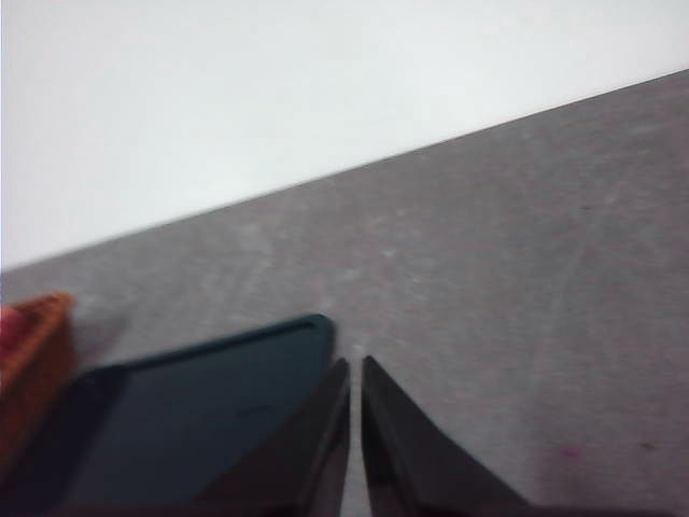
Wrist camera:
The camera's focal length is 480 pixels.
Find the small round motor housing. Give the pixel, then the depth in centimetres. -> Not in view
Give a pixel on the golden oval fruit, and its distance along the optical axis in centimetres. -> Golden oval fruit not found
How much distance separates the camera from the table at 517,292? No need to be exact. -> About 38cm
